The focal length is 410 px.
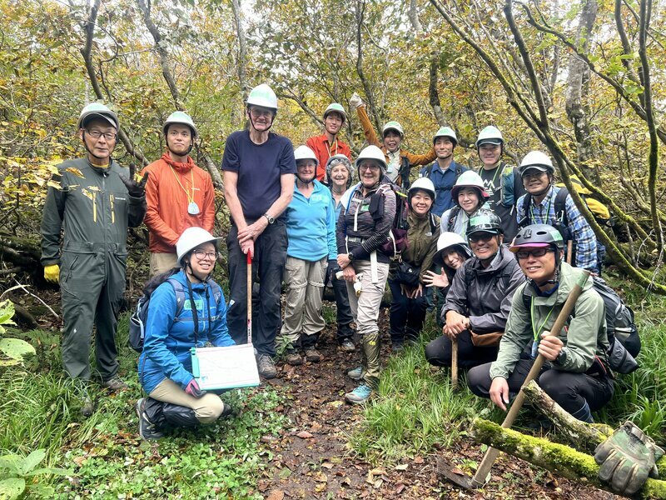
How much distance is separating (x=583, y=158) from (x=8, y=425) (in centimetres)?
752

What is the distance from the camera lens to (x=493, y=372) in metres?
3.85

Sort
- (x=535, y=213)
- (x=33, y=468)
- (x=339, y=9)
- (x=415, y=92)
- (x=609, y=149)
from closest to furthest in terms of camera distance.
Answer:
(x=33, y=468) → (x=535, y=213) → (x=609, y=149) → (x=339, y=9) → (x=415, y=92)

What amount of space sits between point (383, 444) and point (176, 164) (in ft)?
12.8

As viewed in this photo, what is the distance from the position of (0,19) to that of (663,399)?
997 cm

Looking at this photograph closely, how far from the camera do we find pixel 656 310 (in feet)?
16.8

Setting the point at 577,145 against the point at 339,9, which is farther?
the point at 339,9

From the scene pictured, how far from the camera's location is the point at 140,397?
4.42 metres

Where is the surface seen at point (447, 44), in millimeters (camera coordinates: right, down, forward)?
(2055, -3685, 7320)

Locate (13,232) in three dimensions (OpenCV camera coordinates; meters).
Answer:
(-5.07, -0.27, 6.48)

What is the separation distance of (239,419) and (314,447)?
0.83m

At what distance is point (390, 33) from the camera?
336 inches

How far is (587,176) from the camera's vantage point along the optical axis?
600 cm

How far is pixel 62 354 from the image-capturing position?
14.2ft

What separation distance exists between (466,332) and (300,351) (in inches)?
95.6

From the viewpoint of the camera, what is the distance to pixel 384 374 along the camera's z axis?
5008 millimetres

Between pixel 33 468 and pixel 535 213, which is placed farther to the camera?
pixel 535 213

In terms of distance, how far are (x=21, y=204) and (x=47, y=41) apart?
239 centimetres

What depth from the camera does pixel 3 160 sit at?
13.1ft

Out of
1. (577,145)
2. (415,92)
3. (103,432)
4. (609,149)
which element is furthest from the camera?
(415,92)

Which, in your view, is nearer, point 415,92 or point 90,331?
point 90,331

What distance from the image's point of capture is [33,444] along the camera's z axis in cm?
361

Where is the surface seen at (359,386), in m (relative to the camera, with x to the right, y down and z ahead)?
(0.33, 1.71, 5.13)
